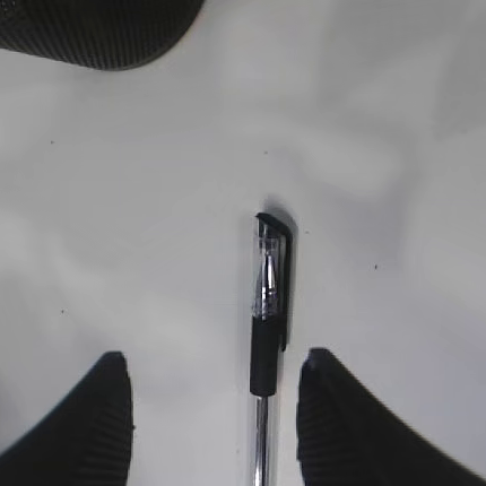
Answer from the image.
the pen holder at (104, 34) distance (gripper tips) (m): 0.11
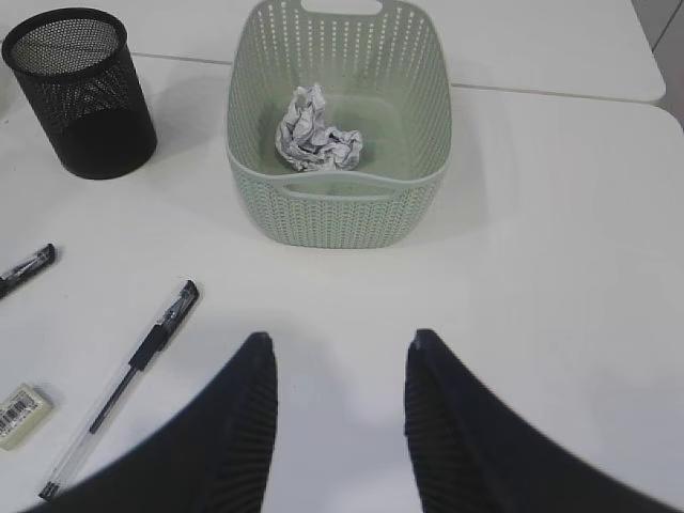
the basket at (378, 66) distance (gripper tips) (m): 0.40
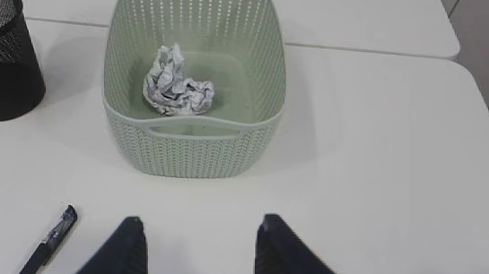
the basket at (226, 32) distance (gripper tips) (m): 0.41
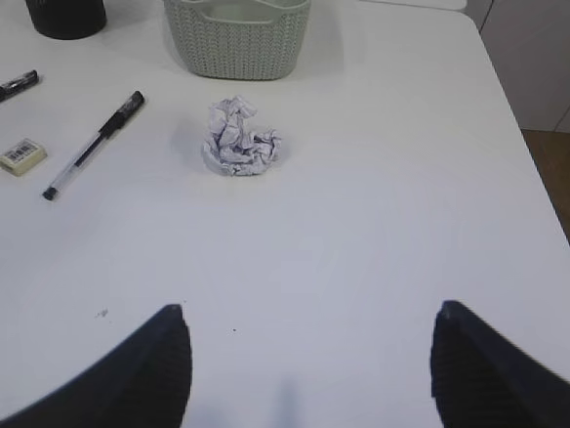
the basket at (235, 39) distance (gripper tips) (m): 0.42
